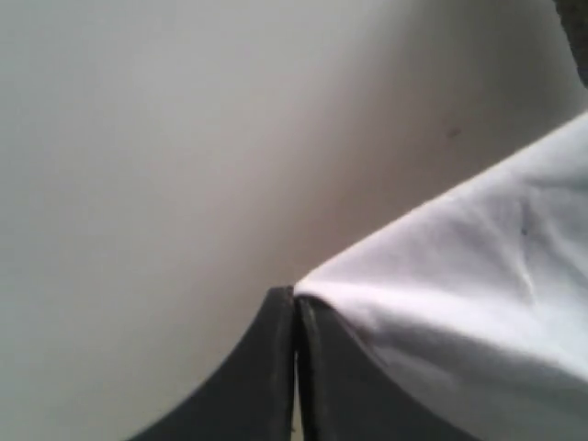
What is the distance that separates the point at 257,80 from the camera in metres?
0.50

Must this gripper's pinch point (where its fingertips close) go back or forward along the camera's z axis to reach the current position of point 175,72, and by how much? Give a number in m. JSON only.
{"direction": "forward", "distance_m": 0.373}

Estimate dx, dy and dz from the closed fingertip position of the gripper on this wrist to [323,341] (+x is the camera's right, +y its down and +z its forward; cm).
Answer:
(0.4, -0.5, -3.2)

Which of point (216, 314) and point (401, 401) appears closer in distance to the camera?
point (401, 401)

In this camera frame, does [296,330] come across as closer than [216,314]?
Yes

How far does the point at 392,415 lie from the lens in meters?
0.06

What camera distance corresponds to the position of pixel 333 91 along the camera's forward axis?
20.51 inches

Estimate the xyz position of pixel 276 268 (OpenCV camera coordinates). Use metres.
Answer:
(-0.023, 0.095, 0.627)

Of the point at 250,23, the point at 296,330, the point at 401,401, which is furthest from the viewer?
the point at 250,23

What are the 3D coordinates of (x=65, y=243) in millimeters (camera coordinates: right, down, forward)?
(-268, 52, 539)

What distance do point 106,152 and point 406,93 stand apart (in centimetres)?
35.3

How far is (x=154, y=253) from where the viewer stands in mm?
574

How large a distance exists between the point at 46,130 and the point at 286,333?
0.50 m

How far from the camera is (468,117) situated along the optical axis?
0.57 m

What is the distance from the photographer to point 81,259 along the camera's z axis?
0.55 metres

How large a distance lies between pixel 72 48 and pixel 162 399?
443 millimetres

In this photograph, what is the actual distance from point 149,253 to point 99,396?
0.632ft

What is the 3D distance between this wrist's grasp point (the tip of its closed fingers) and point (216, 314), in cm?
55.0

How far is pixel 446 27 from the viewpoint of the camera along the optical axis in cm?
50.2

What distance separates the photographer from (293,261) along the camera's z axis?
0.63 m

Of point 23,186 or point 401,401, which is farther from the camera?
point 23,186

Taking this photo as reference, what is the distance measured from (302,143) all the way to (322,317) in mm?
461

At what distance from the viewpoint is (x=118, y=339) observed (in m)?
0.58

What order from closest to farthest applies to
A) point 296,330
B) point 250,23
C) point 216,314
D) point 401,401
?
point 401,401 → point 296,330 → point 250,23 → point 216,314

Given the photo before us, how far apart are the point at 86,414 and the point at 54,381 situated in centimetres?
6.0

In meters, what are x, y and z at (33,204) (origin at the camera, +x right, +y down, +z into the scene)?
(-0.291, 0.005, 0.513)

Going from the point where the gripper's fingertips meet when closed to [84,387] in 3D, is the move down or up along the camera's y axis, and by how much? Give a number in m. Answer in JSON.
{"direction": "down", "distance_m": 0.203}
